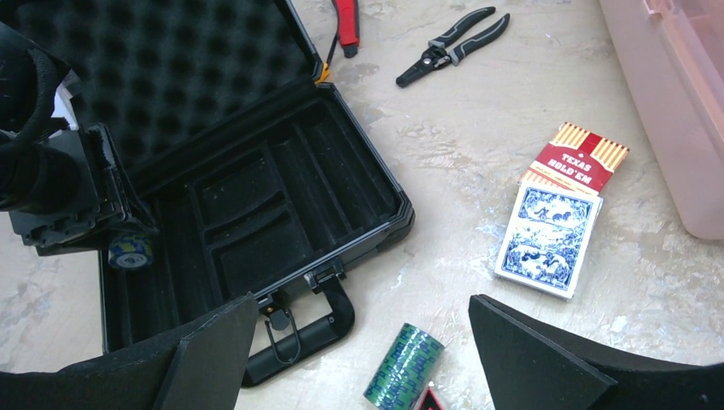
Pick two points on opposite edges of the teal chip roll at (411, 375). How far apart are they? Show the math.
Physical size ≈ 3.8 cm
Edges: (384, 359), (426, 384)
Apparent size = √((426 - 384)² + (384 - 359)²) = 49 px
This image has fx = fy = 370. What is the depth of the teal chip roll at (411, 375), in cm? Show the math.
Depth = focal length · physical size / apparent size = 370 · 3.8 / 49 = 28.7 cm
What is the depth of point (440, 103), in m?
0.453
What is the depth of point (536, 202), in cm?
33.0
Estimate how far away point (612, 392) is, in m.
0.063
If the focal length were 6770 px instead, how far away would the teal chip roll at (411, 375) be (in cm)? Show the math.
Depth = focal length · physical size / apparent size = 6770 · 3.8 / 49 = 525.0 cm
